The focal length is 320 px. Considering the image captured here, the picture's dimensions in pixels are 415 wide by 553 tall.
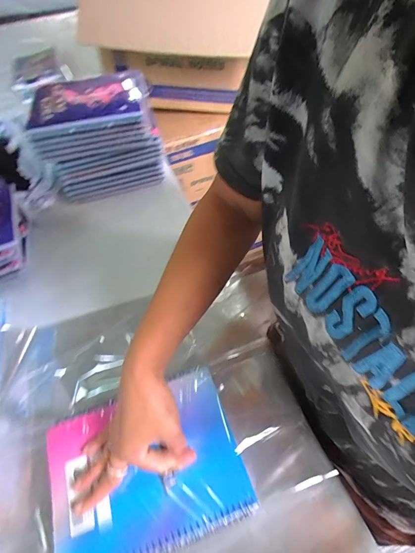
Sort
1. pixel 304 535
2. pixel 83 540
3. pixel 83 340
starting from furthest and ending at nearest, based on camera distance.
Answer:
pixel 83 340 → pixel 304 535 → pixel 83 540

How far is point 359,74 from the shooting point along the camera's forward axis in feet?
0.51

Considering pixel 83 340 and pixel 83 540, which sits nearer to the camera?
pixel 83 540

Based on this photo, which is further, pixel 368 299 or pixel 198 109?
pixel 198 109

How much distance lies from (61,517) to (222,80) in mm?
906

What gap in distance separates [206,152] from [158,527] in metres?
0.85

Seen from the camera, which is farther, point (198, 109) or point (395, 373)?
point (198, 109)

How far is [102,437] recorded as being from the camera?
0.35 m

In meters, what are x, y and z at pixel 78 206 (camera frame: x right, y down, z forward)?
(-0.263, -0.145, 0.650)

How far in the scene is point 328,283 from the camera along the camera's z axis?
0.21 m

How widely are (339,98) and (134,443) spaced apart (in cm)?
31.0

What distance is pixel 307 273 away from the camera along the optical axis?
0.739 feet

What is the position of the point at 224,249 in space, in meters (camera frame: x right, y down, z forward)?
(0.018, -0.028, 0.330)

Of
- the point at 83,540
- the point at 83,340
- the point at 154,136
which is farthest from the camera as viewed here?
the point at 154,136

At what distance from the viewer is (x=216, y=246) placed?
1.061 feet

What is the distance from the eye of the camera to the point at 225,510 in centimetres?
31.0

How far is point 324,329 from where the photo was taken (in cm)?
22.8

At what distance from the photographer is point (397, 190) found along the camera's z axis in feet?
0.52

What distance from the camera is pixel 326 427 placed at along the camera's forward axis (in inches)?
14.06

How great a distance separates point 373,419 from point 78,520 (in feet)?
0.99

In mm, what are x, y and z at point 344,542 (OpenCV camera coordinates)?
(142, 276, 329)

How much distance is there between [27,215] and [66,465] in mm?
482

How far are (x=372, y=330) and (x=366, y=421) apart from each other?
0.240 feet
